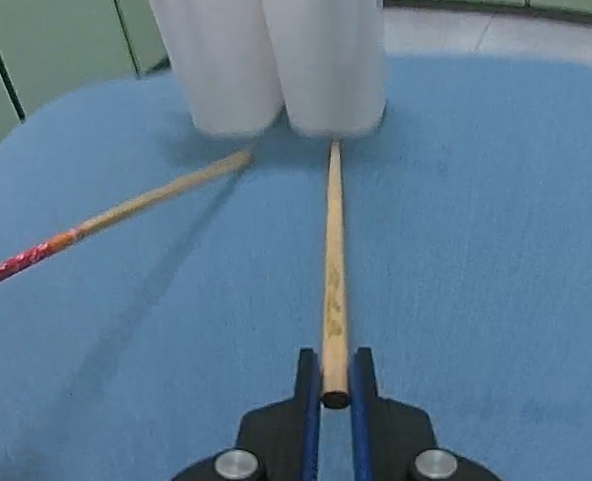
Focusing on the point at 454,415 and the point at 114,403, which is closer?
the point at 454,415

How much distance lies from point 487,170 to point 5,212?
0.336m

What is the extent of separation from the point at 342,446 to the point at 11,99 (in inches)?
61.56

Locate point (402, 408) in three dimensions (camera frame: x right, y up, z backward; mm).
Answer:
(20, -32, -94)

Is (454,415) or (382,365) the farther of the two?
(382,365)

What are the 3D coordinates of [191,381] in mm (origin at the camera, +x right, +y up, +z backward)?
(-45, -59, -212)

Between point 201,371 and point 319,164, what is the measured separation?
0.500 feet

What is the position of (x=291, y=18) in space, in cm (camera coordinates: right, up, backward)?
(-0.4, 12.9, -28.4)

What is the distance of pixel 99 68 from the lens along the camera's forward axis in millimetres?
1610

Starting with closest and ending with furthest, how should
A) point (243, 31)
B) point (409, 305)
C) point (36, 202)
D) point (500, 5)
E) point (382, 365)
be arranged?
point (382, 365)
point (409, 305)
point (243, 31)
point (36, 202)
point (500, 5)

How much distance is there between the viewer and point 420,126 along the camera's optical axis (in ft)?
1.074

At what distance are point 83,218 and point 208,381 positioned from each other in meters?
0.165

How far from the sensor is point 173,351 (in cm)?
22.6

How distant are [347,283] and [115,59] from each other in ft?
5.555

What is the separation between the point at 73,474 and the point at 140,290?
10.3 cm

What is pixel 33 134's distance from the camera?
0.446 meters

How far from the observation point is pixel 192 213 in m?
0.300

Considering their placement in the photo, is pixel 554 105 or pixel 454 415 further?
pixel 554 105

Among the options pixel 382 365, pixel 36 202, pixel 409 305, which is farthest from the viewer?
pixel 36 202

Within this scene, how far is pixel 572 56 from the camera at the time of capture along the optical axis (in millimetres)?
1480

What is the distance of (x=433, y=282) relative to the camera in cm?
22.9

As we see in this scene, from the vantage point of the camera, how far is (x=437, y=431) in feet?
0.575

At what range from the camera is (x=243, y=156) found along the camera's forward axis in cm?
33.2
